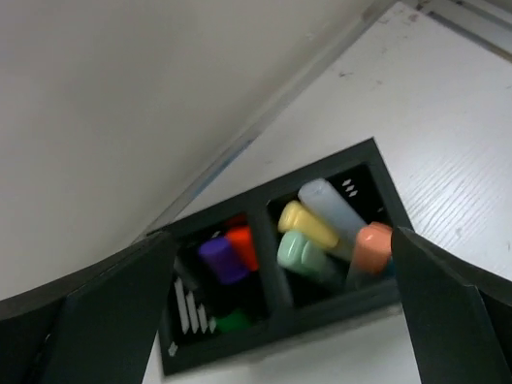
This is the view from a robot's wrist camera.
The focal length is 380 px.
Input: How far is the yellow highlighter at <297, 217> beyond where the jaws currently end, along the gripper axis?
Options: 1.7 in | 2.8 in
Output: 2.8 in
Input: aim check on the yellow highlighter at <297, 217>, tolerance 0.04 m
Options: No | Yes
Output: No
